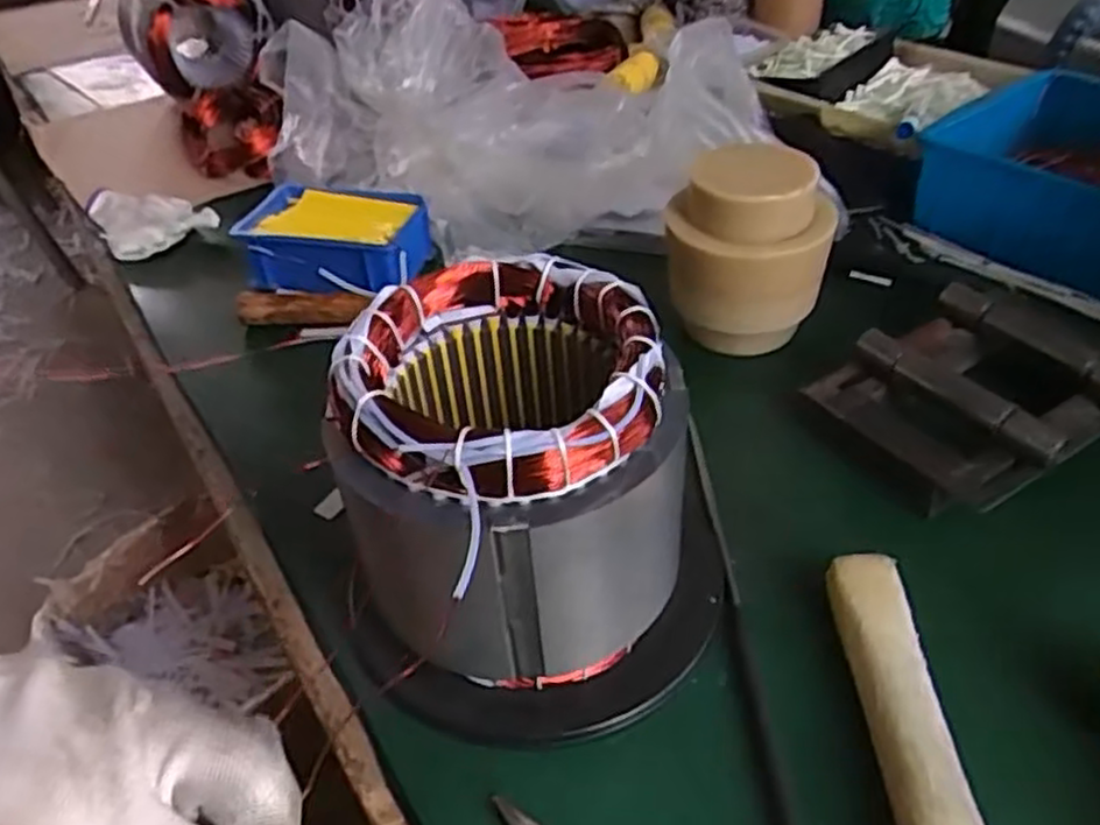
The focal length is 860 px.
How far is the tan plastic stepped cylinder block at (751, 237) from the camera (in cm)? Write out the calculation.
Edges: (751, 142), (751, 356)
Physical size ≈ 15.2 cm
Size in the image = 356 - 142 = 214 px
Depth = focal length × physical size / size in the image = 860 × 15.2 / 214 = 61.1 cm
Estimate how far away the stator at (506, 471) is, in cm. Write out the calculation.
Edges: (511, 257), (508, 687)
Physical size ≈ 19.9 cm
Size in the image = √((511 - 508)² + (687 - 257)²) = 430 px
Depth = focal length × physical size / size in the image = 860 × 19.9 / 430 = 39.8 cm
